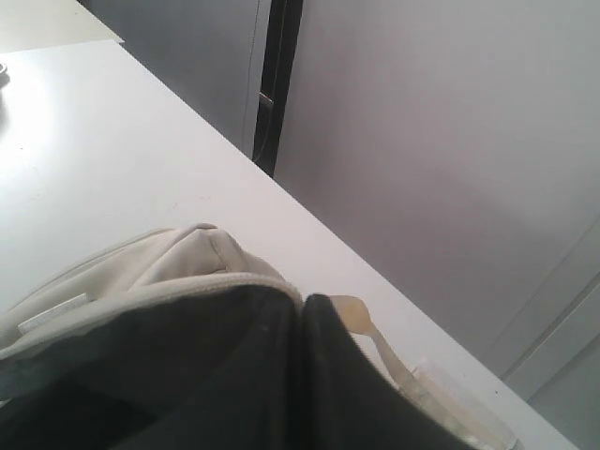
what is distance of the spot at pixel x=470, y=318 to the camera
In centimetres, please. Approx. 95.1 cm.
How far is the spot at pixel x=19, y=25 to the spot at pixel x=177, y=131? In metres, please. Approx. 0.477 m.
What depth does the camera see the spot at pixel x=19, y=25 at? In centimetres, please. Approx. 91.5 cm.
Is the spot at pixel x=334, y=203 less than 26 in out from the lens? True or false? False.
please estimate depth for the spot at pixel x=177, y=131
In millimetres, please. Approx. 716 mm.
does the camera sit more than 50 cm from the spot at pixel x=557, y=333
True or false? True.
